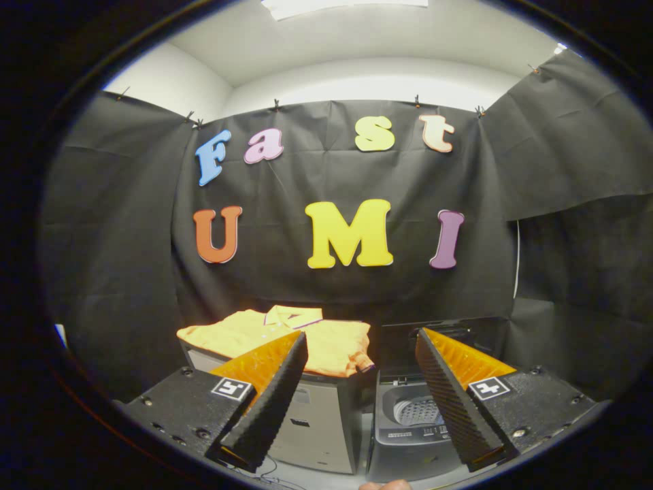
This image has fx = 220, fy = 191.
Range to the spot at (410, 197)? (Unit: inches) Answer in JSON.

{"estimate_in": 32.7}

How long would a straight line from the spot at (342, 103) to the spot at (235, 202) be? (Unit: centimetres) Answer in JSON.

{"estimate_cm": 78.4}

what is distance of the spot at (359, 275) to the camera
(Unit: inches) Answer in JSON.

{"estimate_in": 35.3}

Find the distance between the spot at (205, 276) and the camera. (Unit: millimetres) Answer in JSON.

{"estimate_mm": 1024}

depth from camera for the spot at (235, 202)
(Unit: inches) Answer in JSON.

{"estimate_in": 38.9}

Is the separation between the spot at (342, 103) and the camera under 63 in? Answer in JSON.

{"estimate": true}

